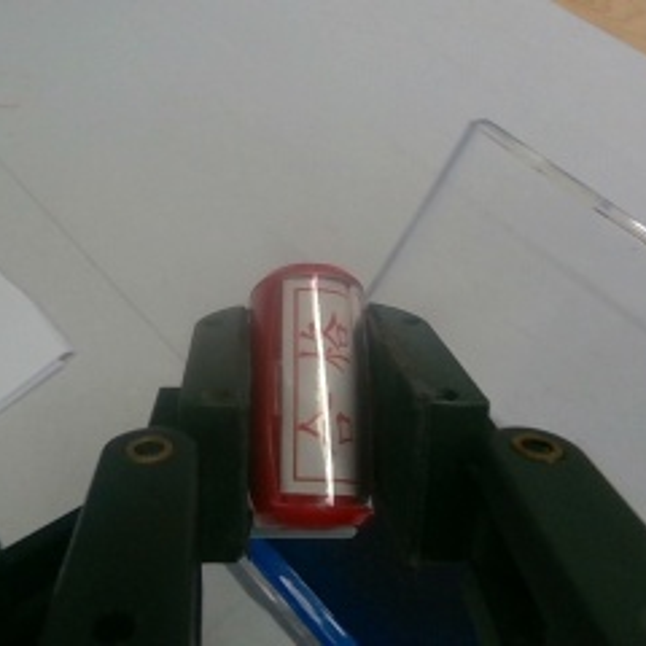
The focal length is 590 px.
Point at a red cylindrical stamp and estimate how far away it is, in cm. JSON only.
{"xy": [308, 437], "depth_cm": 8.7}
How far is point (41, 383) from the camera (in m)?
0.219
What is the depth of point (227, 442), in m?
0.076
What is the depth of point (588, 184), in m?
0.270
